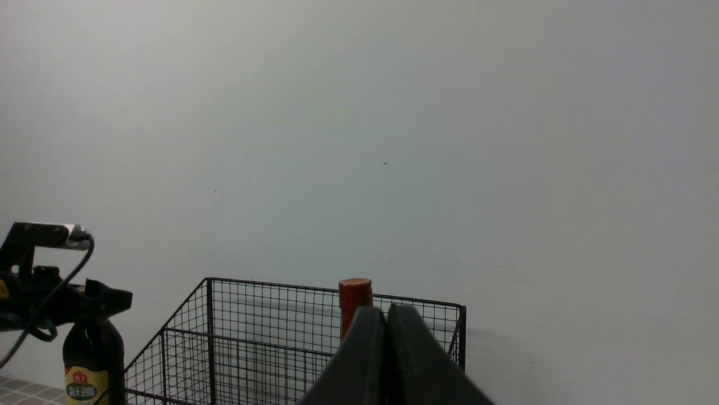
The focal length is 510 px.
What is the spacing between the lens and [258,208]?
70.1 cm

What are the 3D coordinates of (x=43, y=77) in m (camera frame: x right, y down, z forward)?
(-0.529, -0.217, 0.828)

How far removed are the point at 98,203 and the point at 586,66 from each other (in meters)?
0.727

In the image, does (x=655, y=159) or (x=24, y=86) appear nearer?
(x=655, y=159)

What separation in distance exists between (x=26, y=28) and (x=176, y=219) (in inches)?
16.57

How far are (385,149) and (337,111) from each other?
80 mm

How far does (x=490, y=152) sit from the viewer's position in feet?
1.888

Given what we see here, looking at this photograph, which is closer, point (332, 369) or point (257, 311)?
point (332, 369)

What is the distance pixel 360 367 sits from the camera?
0.286ft

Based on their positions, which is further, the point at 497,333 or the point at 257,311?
the point at 257,311

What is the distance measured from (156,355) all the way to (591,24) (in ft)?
2.433

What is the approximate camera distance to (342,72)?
63.1 centimetres

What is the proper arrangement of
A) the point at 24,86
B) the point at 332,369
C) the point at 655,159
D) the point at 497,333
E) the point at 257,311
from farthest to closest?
the point at 24,86, the point at 257,311, the point at 497,333, the point at 655,159, the point at 332,369

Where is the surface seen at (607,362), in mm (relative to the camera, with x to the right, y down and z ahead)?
(257, 163, 555)

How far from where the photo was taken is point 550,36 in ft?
1.769

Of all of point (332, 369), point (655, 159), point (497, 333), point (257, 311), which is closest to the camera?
point (332, 369)

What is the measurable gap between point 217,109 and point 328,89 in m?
0.173

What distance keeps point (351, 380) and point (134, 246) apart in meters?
0.799

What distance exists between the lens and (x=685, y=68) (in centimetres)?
49.9

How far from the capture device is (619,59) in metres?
0.518

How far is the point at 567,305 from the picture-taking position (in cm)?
56.4

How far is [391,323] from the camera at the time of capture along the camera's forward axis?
104 millimetres

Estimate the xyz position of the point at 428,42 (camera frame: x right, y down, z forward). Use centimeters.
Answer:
(6.7, -19.4, 58.7)
